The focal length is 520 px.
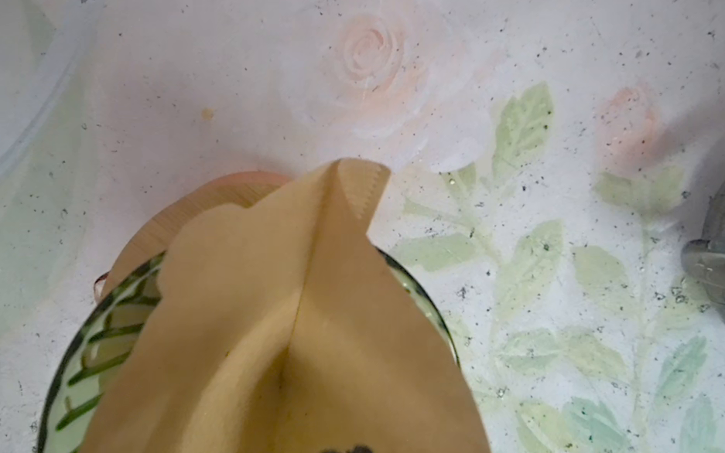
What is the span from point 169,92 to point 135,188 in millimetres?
49

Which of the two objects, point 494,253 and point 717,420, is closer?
point 494,253

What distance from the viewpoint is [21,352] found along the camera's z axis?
0.265m

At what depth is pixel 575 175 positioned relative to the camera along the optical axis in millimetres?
291

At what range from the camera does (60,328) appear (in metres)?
0.266

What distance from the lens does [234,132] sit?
0.265 m

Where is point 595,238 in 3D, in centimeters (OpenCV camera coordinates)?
(13.0, 0.5, 29.7)

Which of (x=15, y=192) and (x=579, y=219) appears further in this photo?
(x=579, y=219)

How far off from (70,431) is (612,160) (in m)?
0.281

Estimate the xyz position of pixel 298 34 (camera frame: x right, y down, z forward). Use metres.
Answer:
(-0.034, -0.094, 0.263)

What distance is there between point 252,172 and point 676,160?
0.774 feet

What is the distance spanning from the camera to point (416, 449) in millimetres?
108

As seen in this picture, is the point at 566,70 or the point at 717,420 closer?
the point at 566,70

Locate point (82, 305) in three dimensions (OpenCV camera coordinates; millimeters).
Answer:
(-144, 37, 266)

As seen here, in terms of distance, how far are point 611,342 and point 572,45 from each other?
0.520 feet

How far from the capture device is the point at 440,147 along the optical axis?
280mm

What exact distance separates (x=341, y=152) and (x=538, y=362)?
0.513ft

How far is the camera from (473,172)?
0.284m

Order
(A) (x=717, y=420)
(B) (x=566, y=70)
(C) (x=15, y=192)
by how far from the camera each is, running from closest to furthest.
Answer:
(C) (x=15, y=192) → (B) (x=566, y=70) → (A) (x=717, y=420)

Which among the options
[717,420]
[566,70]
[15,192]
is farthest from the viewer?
[717,420]

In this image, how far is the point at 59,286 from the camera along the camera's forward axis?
264 millimetres

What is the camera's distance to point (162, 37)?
10.02 inches

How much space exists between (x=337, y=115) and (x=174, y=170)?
0.088m
